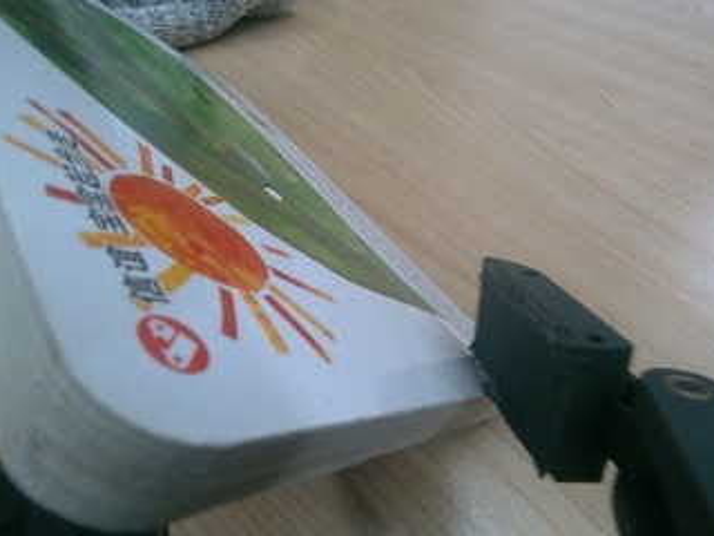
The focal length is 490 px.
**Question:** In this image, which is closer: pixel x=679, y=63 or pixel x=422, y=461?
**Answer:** Pixel x=422, y=461

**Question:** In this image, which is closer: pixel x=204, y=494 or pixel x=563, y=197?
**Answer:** Pixel x=204, y=494

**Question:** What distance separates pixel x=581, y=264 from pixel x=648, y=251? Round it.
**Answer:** 0.03 m

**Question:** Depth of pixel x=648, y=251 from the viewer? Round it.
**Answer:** 0.19 m

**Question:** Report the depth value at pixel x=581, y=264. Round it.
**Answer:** 0.18 m

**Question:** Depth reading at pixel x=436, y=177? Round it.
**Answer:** 0.21 m

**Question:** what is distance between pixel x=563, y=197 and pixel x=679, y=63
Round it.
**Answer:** 0.16 m

